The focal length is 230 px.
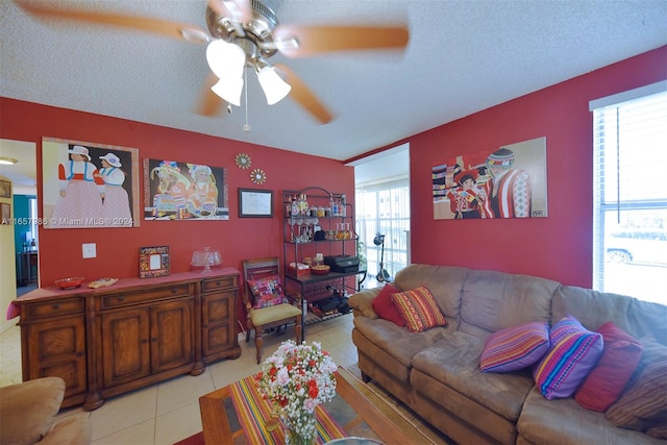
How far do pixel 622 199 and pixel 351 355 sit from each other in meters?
2.57

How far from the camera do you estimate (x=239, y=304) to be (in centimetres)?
295

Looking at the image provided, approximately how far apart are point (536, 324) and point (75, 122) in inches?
157

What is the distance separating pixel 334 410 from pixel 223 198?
2439 millimetres

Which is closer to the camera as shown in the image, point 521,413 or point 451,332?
point 521,413

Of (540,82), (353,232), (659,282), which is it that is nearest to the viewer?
(659,282)

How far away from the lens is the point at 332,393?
106 centimetres

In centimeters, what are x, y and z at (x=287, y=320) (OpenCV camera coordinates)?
(-52, 110, 262)

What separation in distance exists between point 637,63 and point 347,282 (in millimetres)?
3704

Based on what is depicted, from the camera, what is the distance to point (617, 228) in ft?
5.35

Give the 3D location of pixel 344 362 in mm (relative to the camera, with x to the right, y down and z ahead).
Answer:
(113, 1447, 2406)

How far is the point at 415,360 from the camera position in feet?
5.35

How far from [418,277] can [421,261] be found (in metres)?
0.40

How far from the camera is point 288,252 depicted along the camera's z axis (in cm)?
336

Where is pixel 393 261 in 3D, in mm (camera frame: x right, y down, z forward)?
(1384, 890, 5363)

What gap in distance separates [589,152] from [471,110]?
966 mm

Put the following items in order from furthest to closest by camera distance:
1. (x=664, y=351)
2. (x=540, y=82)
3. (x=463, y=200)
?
(x=463, y=200) > (x=540, y=82) > (x=664, y=351)

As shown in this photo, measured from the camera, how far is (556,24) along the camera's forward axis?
4.08 feet

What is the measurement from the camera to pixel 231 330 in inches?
97.0

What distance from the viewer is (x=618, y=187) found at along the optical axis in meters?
1.61

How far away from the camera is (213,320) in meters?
2.36

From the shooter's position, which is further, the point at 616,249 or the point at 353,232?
the point at 353,232

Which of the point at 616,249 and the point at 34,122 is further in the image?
the point at 34,122
